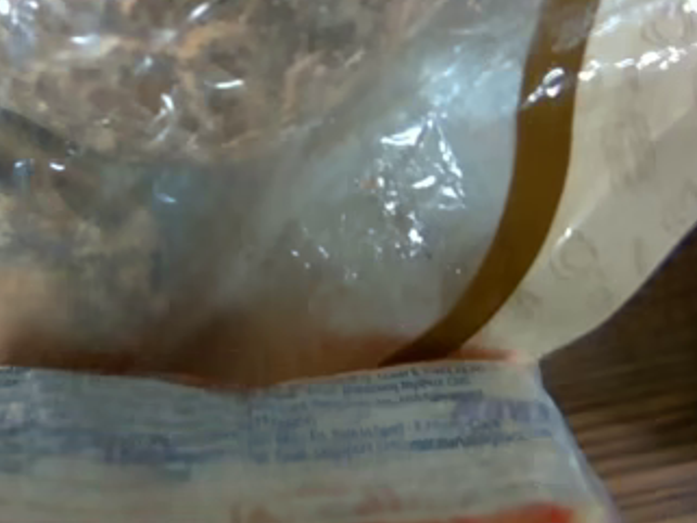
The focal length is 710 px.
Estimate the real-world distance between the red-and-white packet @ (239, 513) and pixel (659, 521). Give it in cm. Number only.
12.9
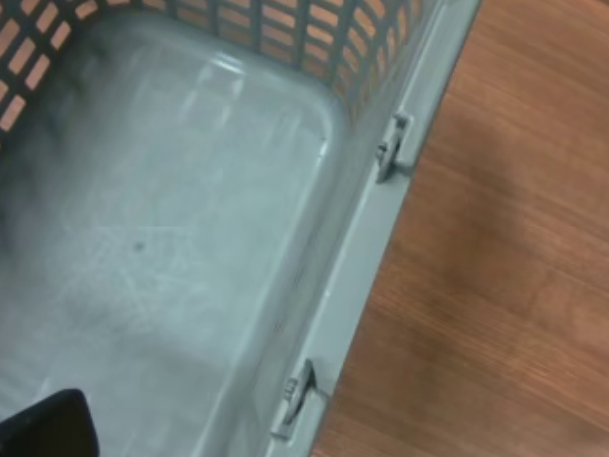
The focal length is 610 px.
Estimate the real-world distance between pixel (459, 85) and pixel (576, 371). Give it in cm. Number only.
27.6
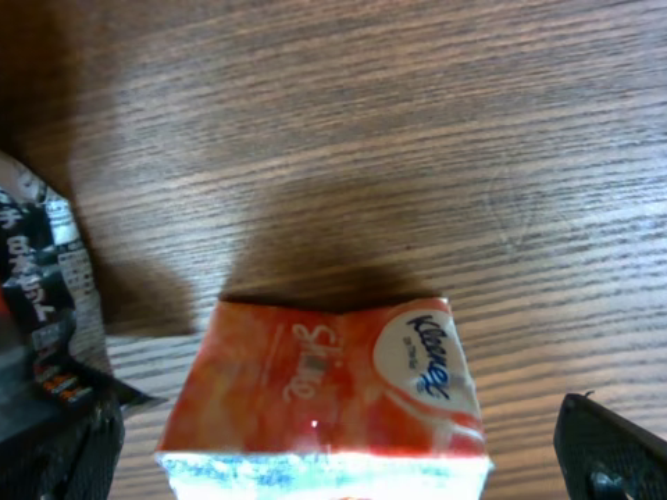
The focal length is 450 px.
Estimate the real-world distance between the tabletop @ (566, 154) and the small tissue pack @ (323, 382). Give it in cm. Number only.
8.4
